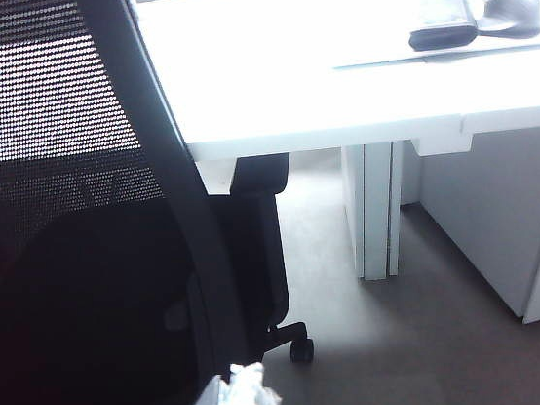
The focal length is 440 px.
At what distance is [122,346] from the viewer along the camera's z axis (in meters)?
0.648

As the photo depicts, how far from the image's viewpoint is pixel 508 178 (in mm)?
1172

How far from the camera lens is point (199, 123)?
1.794ft

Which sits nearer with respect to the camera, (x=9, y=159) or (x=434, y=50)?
(x=9, y=159)

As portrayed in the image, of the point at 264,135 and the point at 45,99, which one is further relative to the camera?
the point at 264,135

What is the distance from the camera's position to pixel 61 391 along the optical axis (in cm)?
66.9

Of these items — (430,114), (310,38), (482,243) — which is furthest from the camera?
(482,243)

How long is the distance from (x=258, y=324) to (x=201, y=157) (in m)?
0.337

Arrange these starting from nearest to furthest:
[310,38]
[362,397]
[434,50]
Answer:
[434,50] < [310,38] < [362,397]

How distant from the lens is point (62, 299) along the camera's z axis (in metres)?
0.602

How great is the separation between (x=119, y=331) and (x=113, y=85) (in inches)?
14.64

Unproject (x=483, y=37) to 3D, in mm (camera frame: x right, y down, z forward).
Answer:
(296, -228, 620)

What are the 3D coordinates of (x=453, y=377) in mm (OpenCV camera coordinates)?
(483, 459, 1170)

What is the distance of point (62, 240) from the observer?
548 mm

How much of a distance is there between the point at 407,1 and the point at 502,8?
30.0 centimetres

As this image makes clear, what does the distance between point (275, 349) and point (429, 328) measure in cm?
45.4

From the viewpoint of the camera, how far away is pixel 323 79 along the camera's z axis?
2.021ft

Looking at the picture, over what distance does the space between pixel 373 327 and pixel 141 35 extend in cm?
114.5

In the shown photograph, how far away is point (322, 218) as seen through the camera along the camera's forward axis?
1.770m

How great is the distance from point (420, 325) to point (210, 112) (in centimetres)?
102.1

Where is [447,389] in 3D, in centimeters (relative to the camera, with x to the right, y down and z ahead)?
(45.7, 48.1, 114.3)

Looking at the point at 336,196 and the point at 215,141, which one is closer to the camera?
the point at 215,141

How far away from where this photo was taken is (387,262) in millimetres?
1437
